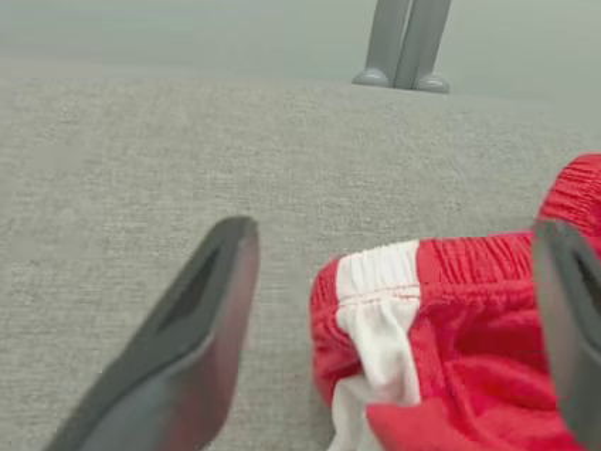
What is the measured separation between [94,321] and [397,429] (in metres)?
0.120

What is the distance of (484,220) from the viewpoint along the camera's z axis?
0.988ft

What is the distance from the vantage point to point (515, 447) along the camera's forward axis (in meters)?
0.158

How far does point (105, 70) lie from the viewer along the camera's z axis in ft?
1.266

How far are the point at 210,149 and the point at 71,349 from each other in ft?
0.415

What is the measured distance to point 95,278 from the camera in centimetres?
24.9

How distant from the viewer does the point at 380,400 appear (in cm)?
17.1

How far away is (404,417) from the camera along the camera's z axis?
158mm

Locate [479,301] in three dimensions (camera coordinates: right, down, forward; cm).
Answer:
(4.8, 2.0, 17.9)

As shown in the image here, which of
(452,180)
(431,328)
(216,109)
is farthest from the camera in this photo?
(216,109)

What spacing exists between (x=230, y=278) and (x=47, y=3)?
2.151 feet

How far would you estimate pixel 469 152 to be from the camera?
0.356 m

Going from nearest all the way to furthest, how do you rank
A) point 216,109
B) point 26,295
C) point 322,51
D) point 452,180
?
point 26,295
point 452,180
point 216,109
point 322,51

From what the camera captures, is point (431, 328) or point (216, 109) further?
point (216, 109)

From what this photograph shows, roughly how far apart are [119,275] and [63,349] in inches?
1.39

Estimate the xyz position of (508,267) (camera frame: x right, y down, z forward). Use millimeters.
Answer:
(58, 11, 188)

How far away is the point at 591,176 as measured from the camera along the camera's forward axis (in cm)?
25.1

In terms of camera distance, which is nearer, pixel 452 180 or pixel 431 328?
pixel 431 328

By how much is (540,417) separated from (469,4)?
59.2 cm

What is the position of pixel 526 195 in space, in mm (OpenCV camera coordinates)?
(110, -15, 325)

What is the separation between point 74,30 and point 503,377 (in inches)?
24.33

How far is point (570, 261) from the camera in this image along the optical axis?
0.091m
